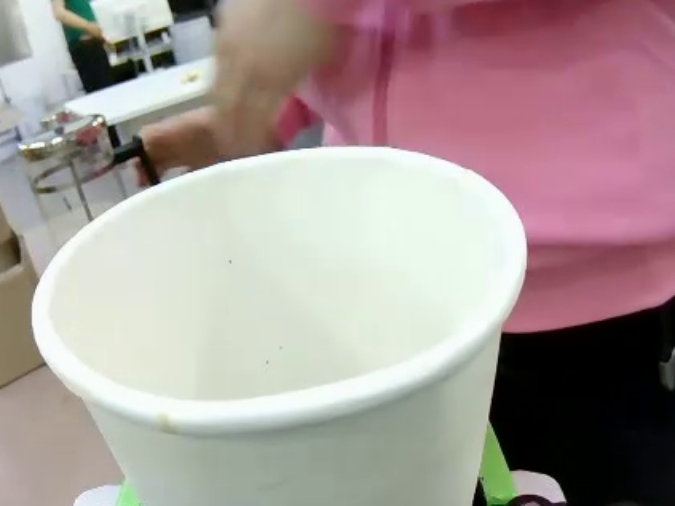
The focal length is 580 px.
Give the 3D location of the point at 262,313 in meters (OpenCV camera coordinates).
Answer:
(-0.018, 0.014, 0.137)

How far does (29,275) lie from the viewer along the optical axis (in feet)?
1.385

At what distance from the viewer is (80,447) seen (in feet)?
1.164

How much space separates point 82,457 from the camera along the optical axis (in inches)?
13.66

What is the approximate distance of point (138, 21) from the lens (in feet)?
14.482

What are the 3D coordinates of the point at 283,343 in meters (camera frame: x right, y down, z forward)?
(-0.013, 0.022, 0.138)

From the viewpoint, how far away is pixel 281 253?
135mm

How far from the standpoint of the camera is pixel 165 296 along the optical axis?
4.81 inches

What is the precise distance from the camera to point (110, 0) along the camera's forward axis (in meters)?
4.228

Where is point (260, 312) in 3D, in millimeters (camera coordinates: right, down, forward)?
(-18, 14, 137)

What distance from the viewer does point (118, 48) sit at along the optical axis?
4.530m

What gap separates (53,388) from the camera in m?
0.419
